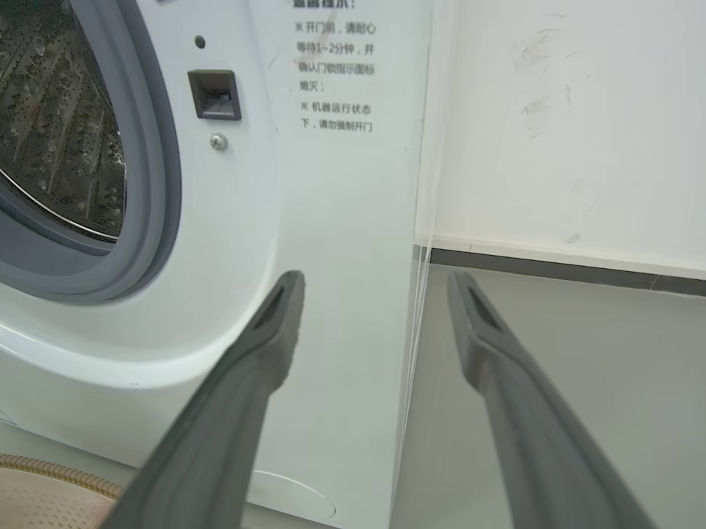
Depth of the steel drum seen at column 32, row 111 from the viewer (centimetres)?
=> 51.5 cm
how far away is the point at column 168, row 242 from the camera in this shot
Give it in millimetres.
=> 242 mm
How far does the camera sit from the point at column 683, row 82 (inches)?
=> 22.4 in
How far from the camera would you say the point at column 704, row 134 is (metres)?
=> 0.596 m
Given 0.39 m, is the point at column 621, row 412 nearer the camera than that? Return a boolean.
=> false
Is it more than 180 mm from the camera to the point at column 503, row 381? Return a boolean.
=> false
